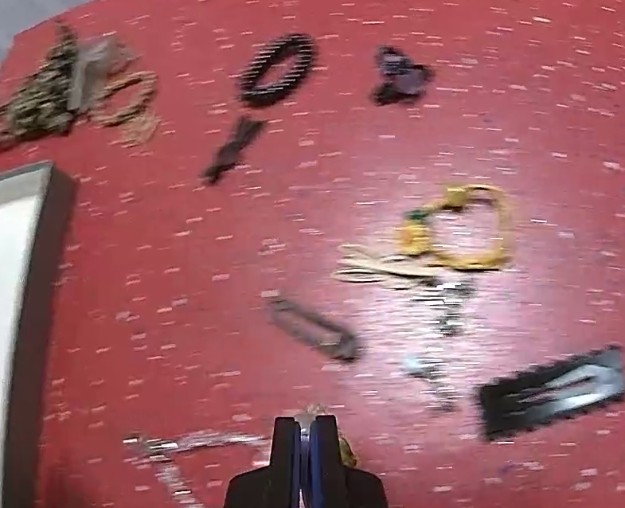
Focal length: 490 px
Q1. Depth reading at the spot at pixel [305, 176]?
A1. 29.3cm.

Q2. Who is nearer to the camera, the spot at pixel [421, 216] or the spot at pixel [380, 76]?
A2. The spot at pixel [421, 216].

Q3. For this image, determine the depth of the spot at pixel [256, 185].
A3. 30.1cm.

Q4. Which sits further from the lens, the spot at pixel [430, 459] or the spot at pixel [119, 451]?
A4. The spot at pixel [119, 451].

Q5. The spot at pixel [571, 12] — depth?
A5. 28.8cm.

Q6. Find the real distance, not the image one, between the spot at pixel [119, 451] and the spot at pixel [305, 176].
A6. 20.1cm.

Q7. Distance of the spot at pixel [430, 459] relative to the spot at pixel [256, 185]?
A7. 18.7cm.

